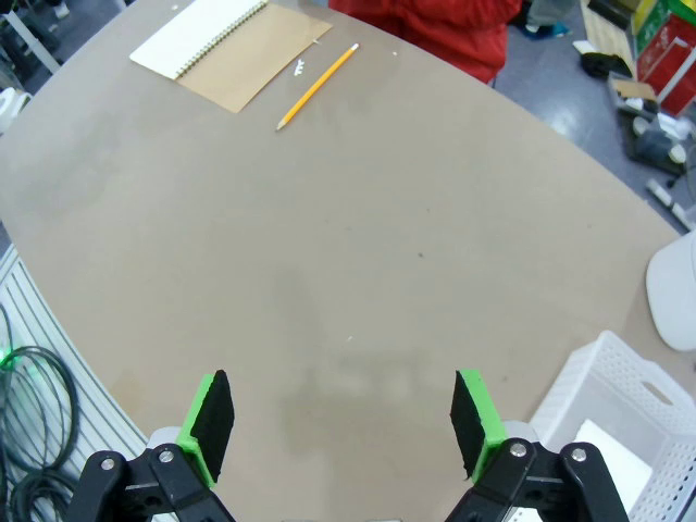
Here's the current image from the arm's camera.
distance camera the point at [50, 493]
0.454m

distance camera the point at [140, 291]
0.414m

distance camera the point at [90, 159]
0.475m

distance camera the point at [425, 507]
0.336m

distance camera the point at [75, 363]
0.535m

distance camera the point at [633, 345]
0.363m

